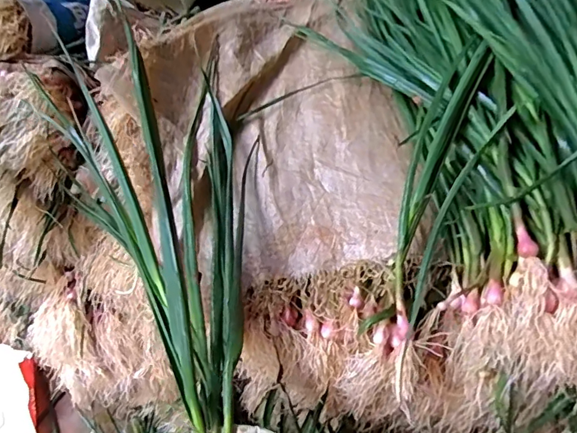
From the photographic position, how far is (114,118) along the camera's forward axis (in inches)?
22.87

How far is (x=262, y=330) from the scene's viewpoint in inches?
20.48

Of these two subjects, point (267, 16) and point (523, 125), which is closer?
point (523, 125)

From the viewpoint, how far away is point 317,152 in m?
0.60

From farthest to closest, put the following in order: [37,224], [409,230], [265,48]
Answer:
[265,48] → [37,224] → [409,230]

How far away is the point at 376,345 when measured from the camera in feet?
1.52

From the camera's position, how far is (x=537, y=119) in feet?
1.67

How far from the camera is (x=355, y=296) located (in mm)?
510

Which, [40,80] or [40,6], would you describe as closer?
[40,80]

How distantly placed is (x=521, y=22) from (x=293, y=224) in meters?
0.29

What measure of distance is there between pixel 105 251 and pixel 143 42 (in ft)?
0.94

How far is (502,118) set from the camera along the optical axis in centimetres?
50.3

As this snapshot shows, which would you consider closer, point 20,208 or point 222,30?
point 20,208

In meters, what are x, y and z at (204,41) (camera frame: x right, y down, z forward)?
(-0.119, -0.235, 0.643)

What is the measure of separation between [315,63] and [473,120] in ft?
0.81

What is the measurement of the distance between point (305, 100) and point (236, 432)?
43.7 centimetres

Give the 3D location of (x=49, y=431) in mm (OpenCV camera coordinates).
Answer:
(-461, 415, 774)

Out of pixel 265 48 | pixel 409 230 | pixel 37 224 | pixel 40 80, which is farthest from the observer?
pixel 265 48

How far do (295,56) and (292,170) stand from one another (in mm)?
206

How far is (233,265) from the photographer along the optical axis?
0.49 metres

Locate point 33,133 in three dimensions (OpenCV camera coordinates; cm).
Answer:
(-33.2, -10.9, 56.2)

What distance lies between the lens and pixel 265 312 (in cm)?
52.5

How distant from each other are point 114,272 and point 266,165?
0.27 m
